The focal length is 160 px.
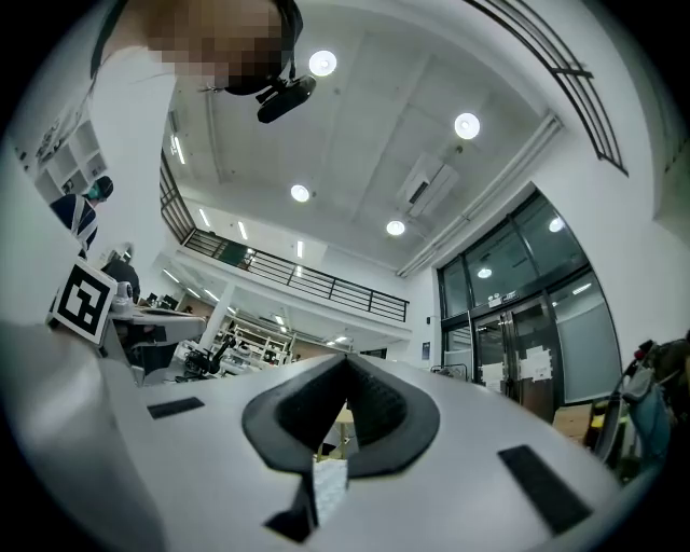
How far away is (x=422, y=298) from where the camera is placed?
4718 millimetres

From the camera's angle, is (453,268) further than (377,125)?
Yes

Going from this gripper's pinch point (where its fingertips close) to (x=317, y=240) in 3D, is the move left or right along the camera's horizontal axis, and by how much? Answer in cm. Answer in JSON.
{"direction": "left", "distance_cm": 105.1}

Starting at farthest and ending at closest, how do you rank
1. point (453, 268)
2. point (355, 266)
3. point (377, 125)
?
1. point (355, 266)
2. point (453, 268)
3. point (377, 125)

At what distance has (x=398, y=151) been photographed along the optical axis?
3.600m

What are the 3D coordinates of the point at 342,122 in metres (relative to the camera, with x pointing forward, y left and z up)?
(3.269, 0.154, 3.891)

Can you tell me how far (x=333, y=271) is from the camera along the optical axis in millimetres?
5266

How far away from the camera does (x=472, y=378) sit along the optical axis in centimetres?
243.4

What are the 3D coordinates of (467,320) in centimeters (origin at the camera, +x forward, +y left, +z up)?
(318.7, -274.0, -107.5)

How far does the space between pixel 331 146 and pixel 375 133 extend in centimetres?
125.9

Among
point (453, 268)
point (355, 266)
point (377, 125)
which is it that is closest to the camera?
point (377, 125)

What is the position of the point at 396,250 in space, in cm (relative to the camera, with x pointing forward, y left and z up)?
(611.9, -185.3, 90.9)

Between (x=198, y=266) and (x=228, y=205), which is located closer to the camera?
(x=198, y=266)

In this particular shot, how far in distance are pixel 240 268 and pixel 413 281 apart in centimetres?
559.4

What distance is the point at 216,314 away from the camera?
348.7cm

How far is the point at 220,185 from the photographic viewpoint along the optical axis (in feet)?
16.612

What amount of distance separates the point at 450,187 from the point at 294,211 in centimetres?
494.8

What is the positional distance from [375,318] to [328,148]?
5.056 meters

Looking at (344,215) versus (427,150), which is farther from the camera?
(344,215)

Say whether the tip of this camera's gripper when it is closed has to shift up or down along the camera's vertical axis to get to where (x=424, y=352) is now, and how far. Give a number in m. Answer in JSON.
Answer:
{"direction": "down", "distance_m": 1.992}

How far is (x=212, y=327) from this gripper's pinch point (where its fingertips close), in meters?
4.847

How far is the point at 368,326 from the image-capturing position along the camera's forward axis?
4.557m

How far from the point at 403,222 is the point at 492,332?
395.5 cm

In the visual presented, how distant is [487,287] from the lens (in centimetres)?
303.3

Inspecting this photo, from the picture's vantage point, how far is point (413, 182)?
11.200 ft

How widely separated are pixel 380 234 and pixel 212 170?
6.904 metres

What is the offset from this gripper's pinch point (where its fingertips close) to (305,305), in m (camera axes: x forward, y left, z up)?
(4.264, 1.172, -0.820)
